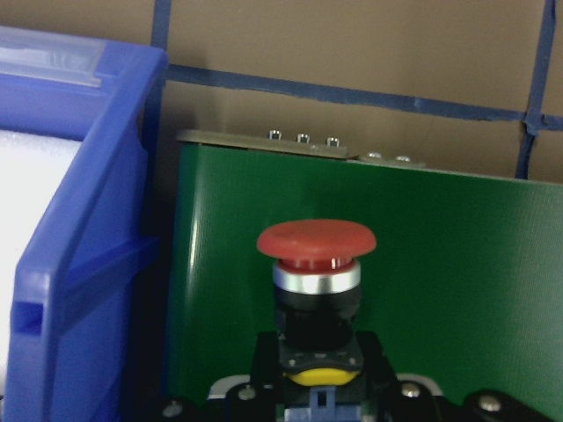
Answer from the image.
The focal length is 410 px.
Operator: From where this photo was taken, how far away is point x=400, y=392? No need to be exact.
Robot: Close to 0.11 metres.
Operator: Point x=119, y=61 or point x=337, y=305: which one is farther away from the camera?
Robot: The farther one is point x=119, y=61.
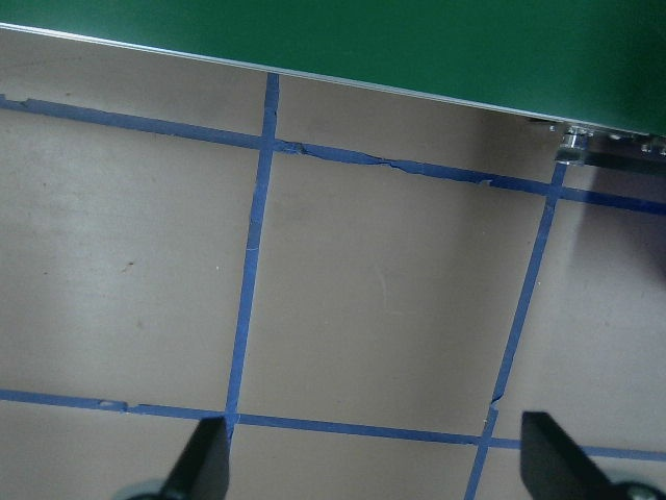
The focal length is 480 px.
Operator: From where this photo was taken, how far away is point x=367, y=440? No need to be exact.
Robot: Close to 0.45 metres.
